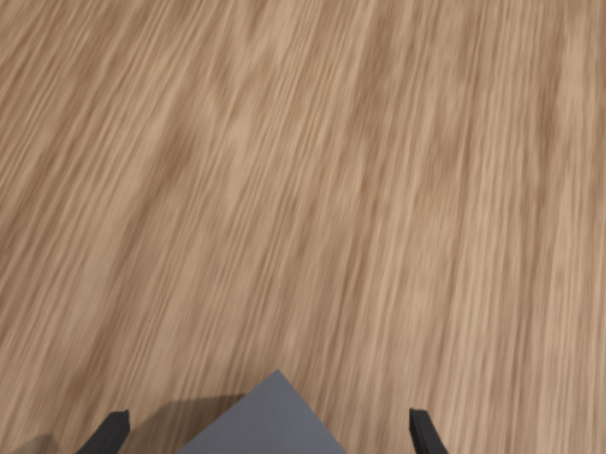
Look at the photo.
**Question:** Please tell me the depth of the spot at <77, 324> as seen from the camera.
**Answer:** The spot at <77, 324> sits about 16.6cm away.

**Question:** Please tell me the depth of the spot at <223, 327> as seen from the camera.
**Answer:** The spot at <223, 327> sits about 16.9cm away.

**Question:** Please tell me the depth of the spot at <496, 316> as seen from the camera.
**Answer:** The spot at <496, 316> sits about 17.7cm away.

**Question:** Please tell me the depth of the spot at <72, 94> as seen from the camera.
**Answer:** The spot at <72, 94> sits about 19.4cm away.

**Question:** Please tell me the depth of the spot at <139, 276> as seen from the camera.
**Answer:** The spot at <139, 276> sits about 17.3cm away.

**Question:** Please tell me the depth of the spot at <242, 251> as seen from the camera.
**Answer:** The spot at <242, 251> sits about 17.8cm away.

